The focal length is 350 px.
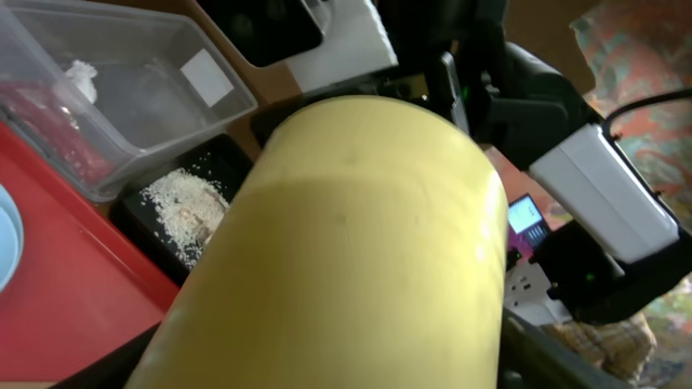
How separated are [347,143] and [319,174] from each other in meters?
0.012

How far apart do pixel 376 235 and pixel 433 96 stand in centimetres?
10.5

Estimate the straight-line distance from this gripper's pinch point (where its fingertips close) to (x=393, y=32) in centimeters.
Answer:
17.0

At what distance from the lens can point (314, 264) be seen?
6.3cm

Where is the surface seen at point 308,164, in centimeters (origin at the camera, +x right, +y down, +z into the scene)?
(-0.9, -0.7, 7.9)

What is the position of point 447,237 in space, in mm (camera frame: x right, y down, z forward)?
(21, 9, 72)

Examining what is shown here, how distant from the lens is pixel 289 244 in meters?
0.067

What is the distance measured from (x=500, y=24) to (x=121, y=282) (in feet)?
1.352

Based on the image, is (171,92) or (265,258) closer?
(265,258)

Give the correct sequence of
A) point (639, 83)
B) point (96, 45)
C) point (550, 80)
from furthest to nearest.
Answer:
point (639, 83) > point (96, 45) > point (550, 80)

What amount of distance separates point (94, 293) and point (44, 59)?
22.2 centimetres

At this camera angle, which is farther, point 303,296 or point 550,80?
point 550,80

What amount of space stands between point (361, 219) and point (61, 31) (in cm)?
49.2

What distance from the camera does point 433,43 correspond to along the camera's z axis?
0.204 metres

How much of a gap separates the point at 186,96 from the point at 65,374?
459mm

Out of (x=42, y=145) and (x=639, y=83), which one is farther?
(x=639, y=83)

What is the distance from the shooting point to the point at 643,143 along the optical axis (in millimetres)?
2484

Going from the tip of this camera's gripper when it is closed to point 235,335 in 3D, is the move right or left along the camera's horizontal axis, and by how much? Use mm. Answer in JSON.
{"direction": "left", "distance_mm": 18}

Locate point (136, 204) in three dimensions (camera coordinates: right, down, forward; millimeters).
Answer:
(-258, 11, 428)

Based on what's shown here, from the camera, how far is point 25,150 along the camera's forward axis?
0.342 metres

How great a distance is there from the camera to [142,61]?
1.849 feet

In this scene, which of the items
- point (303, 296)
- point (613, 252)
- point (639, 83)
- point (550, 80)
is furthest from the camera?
point (639, 83)

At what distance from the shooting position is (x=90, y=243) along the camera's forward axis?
36.0cm

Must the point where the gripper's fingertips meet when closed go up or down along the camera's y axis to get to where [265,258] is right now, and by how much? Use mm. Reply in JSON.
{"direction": "up", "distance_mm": 22}

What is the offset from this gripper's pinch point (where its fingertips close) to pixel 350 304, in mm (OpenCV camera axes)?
(2, -15, -36)

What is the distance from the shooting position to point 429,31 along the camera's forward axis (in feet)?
0.653

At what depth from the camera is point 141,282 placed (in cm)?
38.2
